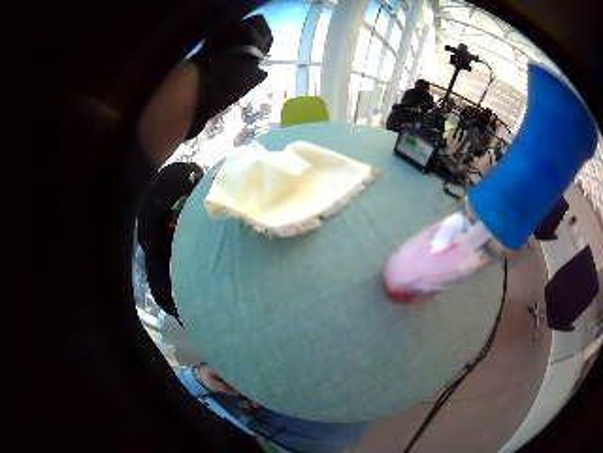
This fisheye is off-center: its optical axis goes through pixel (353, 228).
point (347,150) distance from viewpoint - 0.41 metres
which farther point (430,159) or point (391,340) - point (430,159)
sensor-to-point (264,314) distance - 0.15 metres
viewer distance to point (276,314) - 0.15 metres
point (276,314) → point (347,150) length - 0.42 metres
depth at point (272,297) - 0.16 metres
